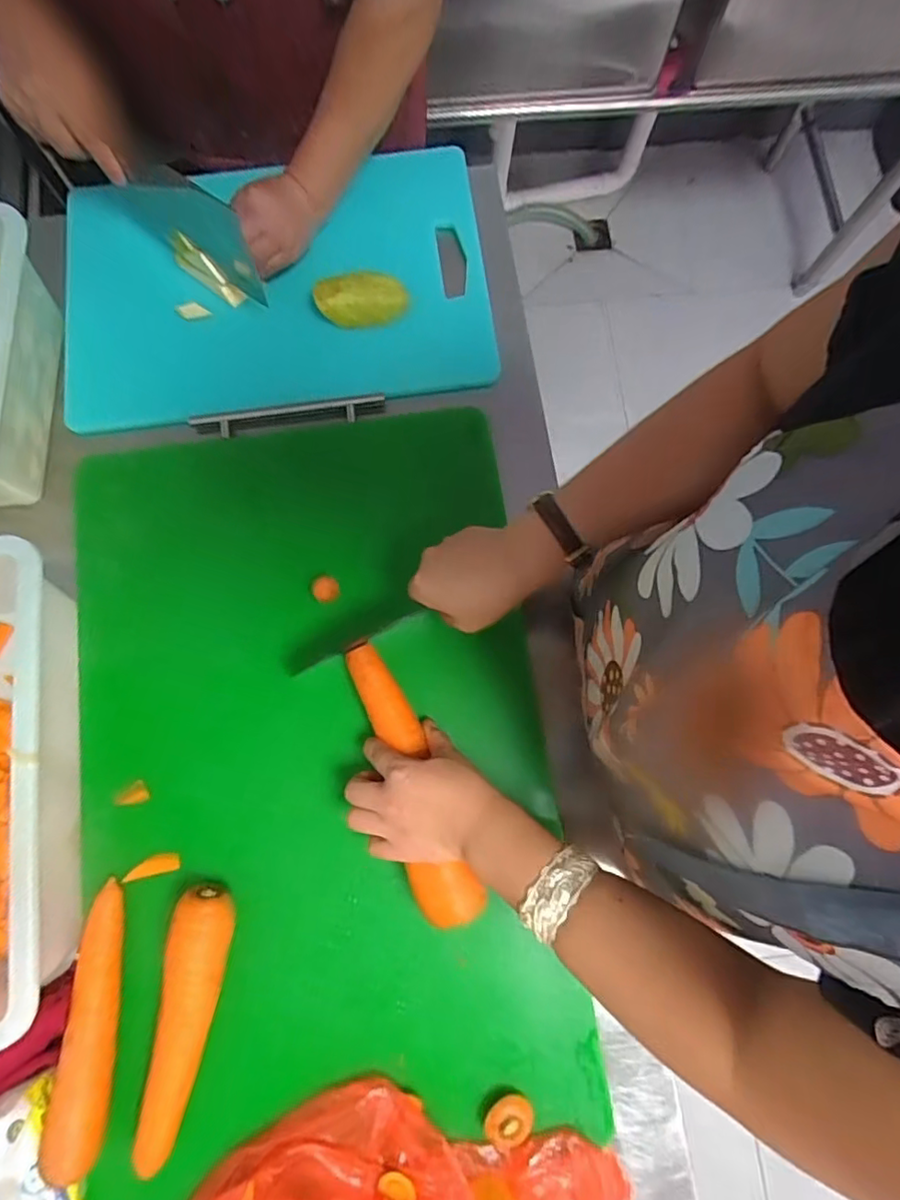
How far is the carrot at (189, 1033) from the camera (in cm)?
44.7
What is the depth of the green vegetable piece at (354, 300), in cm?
60.8
